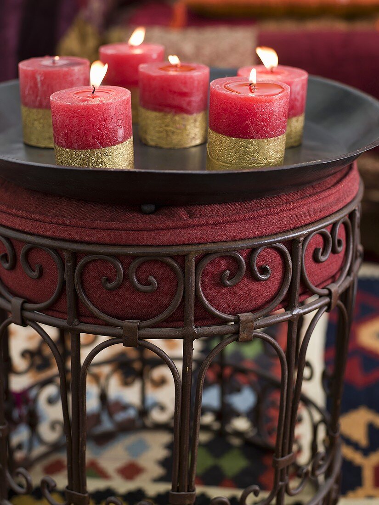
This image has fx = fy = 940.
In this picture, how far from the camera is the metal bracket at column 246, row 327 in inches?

Roughly 34 inches.

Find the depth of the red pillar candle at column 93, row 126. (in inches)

The red pillar candle at column 93, row 126 sits about 33 inches away.

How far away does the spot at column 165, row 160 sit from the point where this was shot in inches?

I'd say 37 inches.

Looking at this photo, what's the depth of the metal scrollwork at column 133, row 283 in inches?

33 inches, roughly.

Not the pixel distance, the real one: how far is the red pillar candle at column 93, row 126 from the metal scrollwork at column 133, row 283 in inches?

Roughly 6 inches.

